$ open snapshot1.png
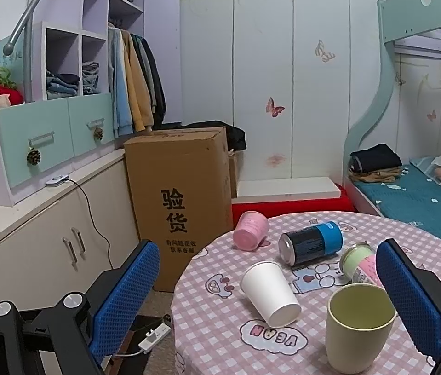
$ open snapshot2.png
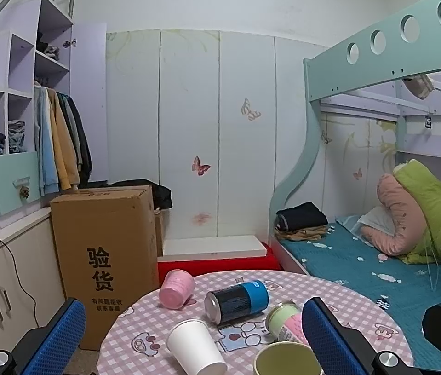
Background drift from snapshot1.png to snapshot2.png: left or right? left
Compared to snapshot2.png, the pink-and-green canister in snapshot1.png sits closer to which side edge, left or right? right
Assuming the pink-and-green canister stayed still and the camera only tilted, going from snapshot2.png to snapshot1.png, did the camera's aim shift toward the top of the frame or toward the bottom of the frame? toward the bottom of the frame
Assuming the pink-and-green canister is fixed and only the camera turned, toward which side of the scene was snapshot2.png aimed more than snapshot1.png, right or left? right
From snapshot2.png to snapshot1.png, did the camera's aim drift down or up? down
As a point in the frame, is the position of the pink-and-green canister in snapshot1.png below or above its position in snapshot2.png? above
